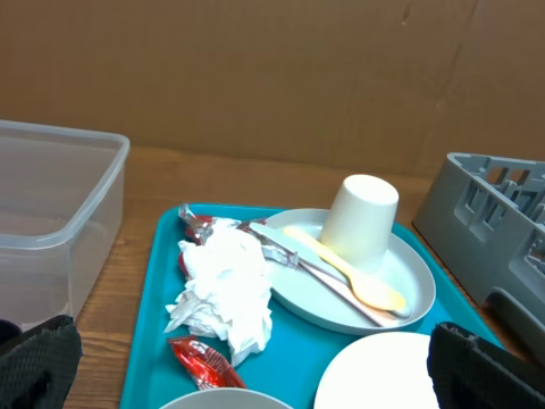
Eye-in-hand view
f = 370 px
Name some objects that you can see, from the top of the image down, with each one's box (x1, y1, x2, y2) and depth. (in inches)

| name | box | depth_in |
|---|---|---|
| white plastic cup | [320, 175, 399, 273] | 14.4 |
| red candy wrapper | [177, 203, 299, 278] | 14.5 |
| blue tray | [120, 204, 501, 409] | 11.1 |
| white plate | [266, 209, 436, 335] | 15.6 |
| knife | [250, 223, 400, 327] | 14.3 |
| crumpled white tissue | [165, 226, 272, 367] | 11.0 |
| yellow spoon | [284, 226, 410, 316] | 13.5 |
| white plate | [315, 332, 438, 409] | 11.0 |
| red candy wrapper | [168, 335, 245, 390] | 10.1 |

